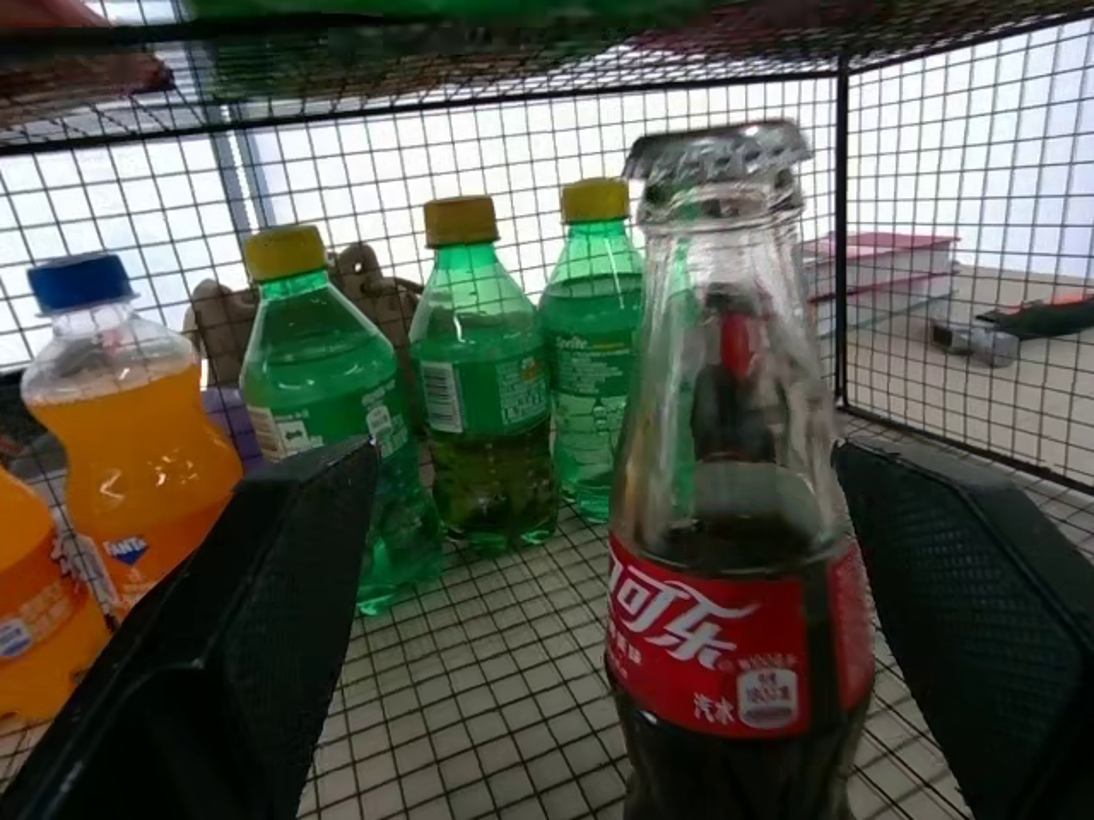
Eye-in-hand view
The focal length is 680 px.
Please say which way the dark soda bottle must be moved horizontally for it to be centred in this photo.
left

From the camera's view, to reach the dark soda bottle, which way must the cap at (462, 221) travel horizontally?
right

If the cap at (462, 221) stays put, does the dark soda bottle need a nudge closer to the camera or farther from the camera to meet it?
farther

Looking at the frame, which way is the cap at (462, 221) from the dark soda bottle, up or down?
up

Would a 3 cm gap between the fingers be wide enough for the cap at (462, 221)? Reply YES or NO.
YES

